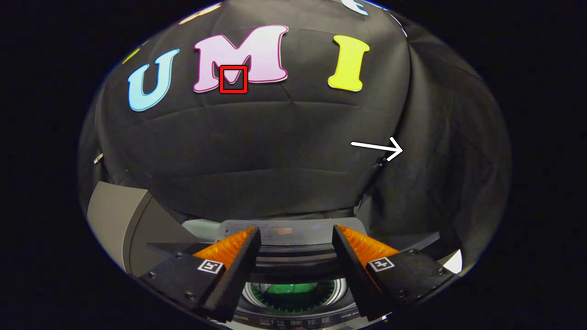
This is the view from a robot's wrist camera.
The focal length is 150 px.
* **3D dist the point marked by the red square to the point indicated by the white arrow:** 84cm
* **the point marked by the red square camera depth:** 40cm
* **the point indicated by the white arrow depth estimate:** 64cm
